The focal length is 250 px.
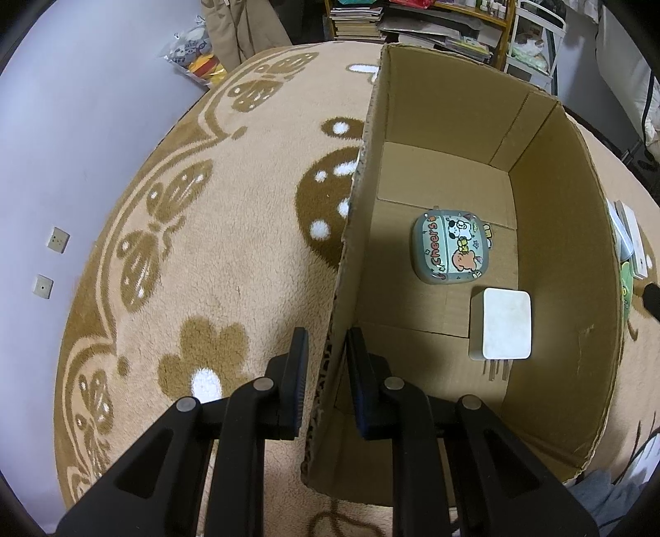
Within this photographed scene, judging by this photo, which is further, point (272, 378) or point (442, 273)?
point (442, 273)

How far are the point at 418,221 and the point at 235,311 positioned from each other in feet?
0.52

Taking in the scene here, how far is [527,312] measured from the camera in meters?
0.14

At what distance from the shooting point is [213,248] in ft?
0.72

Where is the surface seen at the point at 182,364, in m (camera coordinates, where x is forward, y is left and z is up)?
(0.189, 0.129, -0.084)

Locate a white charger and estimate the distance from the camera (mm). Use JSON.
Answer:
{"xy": [505, 324], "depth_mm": 143}

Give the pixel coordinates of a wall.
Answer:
(62, 145)

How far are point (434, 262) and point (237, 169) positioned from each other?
21.3 centimetres

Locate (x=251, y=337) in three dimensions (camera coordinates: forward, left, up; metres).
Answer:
(0.187, 0.059, -0.053)

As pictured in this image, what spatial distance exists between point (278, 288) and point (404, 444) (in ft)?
0.52

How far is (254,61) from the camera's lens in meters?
0.36

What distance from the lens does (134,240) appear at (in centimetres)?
25.0

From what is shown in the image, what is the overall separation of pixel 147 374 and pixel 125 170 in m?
1.02

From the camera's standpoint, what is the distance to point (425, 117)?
17.6cm

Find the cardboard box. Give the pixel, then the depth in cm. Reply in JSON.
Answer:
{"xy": [354, 206], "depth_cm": 8.8}

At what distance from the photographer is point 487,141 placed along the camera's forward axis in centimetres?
17.4

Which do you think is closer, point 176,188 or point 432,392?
point 432,392

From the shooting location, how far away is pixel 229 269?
20.8 centimetres

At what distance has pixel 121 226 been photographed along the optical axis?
0.27 m

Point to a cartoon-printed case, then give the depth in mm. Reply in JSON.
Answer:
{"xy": [451, 248], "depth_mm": 159}

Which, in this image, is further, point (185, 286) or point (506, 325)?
point (185, 286)
